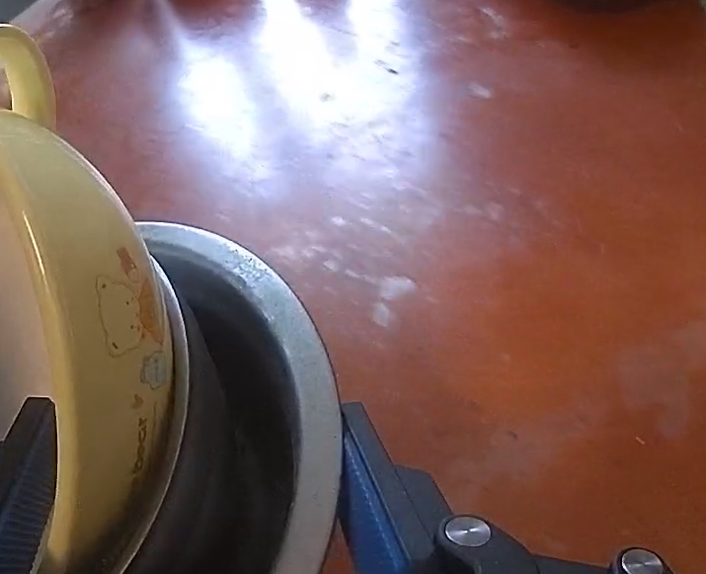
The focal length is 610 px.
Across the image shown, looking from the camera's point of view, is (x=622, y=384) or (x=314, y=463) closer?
(x=314, y=463)

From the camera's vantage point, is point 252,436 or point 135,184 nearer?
point 252,436

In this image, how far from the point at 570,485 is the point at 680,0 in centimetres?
27.8

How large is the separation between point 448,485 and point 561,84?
19.3 cm

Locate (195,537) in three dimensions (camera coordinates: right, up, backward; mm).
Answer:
(-28, -48, -106)

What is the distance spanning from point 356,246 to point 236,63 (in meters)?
0.199

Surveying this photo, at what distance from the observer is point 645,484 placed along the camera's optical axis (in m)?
0.152

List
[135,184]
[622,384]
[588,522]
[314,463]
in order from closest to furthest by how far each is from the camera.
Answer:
[314,463]
[588,522]
[622,384]
[135,184]

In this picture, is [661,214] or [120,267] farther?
[661,214]

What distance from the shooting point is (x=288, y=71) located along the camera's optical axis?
344 millimetres

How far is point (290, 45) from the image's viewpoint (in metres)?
0.365

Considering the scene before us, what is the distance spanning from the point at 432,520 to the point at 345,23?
1.136 feet

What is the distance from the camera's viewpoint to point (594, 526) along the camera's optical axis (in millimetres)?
150

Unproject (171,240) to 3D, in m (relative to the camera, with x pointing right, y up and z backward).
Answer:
(-0.045, 0.012, -0.147)

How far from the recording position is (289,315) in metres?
0.129

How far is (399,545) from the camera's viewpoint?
0.080 m

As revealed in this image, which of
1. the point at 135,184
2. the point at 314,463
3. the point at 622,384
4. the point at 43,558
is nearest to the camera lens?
the point at 43,558

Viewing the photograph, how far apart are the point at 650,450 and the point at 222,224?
0.655 feet

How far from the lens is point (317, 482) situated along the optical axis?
0.346 feet

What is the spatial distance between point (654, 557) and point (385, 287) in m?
0.155

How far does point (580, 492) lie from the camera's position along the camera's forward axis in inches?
6.19

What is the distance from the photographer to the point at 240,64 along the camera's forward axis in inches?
14.50

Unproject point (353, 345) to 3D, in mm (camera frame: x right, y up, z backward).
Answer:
(0, -20, -210)
